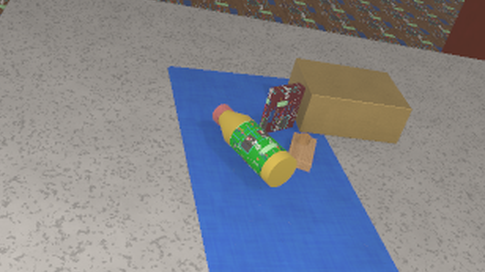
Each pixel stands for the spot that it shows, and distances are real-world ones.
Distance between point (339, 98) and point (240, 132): 19cm
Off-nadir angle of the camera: 57°
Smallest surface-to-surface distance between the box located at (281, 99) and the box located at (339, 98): 1cm
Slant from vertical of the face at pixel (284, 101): 0°
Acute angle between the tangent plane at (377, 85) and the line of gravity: 90°
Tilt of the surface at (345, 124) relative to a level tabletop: 90°
